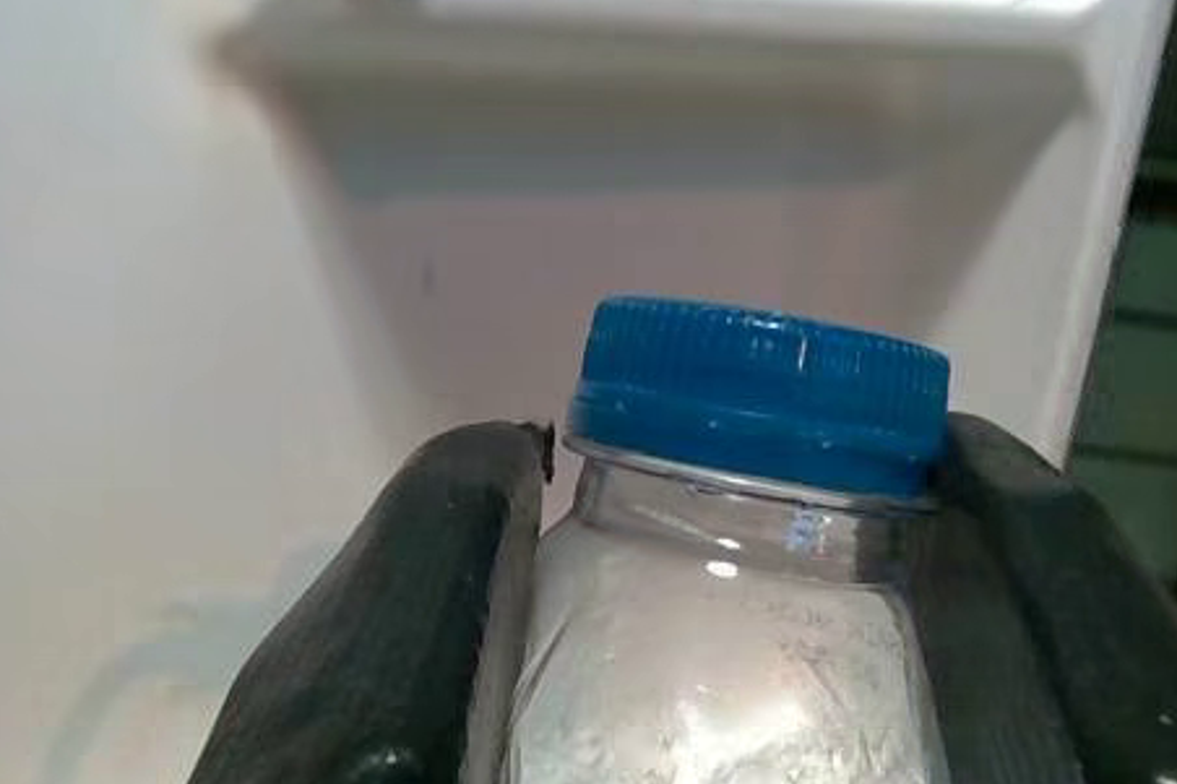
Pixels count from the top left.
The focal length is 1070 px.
required jaw opening for the blue cap at (761, 392) (m):
0.013
length of the blue cap at (761, 392) (m):
0.031
farther of the blue cap at (761, 392) and the door shelf at (667, 1):
door shelf
